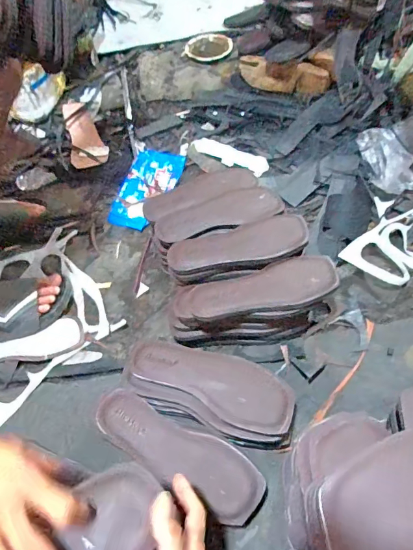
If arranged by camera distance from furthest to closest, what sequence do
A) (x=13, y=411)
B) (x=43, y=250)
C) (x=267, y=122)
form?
(x=267, y=122) > (x=43, y=250) > (x=13, y=411)

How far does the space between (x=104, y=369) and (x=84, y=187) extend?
464mm

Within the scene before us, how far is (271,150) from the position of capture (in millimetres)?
956

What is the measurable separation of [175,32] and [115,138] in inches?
18.44

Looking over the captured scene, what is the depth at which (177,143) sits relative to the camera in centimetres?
101.9

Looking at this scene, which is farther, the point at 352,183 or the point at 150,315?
the point at 352,183

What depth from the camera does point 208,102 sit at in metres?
1.063

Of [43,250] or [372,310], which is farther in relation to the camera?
[43,250]

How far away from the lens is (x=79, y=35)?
103.1 centimetres

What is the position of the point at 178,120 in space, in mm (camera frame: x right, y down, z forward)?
(-73, -410, 1057)

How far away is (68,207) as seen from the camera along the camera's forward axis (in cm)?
91.4

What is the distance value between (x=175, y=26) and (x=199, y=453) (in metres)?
1.252

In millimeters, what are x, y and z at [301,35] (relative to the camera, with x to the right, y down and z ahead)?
(236, -596, 986)

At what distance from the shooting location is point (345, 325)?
2.270 ft

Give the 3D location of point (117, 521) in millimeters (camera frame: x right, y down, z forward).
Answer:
(-79, 217, 349)

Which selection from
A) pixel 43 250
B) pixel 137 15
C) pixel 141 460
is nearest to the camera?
pixel 141 460

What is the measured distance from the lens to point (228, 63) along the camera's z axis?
3.613 feet

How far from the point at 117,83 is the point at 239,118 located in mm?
370

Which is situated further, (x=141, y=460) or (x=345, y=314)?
(x=345, y=314)

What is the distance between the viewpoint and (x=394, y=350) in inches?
26.01

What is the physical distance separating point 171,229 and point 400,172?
504mm

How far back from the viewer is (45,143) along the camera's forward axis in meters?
1.032

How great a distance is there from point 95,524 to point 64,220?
676 millimetres
